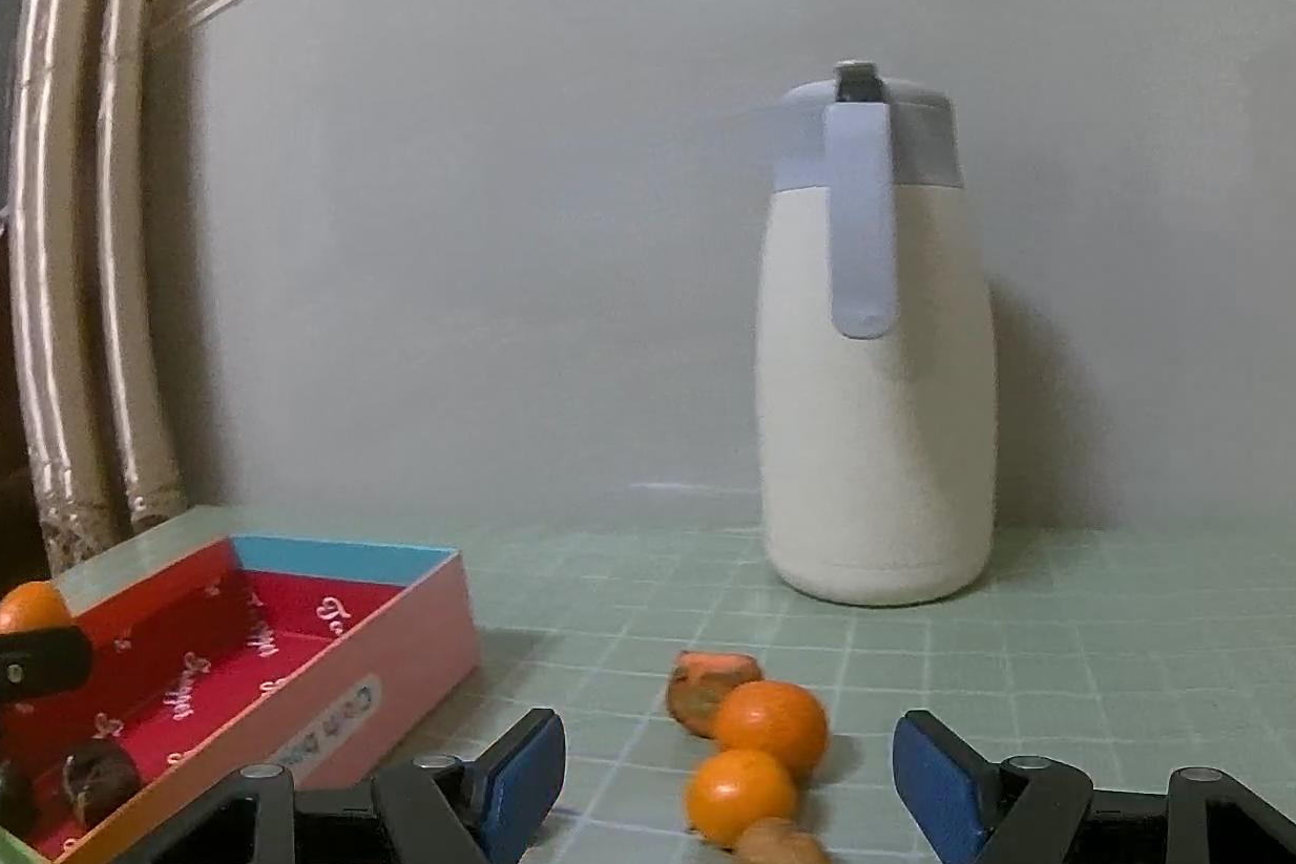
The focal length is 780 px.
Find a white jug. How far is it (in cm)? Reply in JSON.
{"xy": [875, 330], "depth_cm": 30.2}
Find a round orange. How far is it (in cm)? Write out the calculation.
Position in the image: (734, 789)
Edges: (687, 819), (784, 768)
Size in pixels = √((784 − 687)² + (819 − 768)²) = 110 px
Real size ≈ 3.4 cm
Distance = focal length × real size / size in pixels = 780 × 3.4 / 110 = 24.1 cm
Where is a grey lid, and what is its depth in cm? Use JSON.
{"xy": [921, 117], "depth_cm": 32.6}
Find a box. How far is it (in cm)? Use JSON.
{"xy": [221, 656], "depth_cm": 36.0}
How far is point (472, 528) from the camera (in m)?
0.569
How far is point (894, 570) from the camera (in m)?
0.385
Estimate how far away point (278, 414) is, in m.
0.658
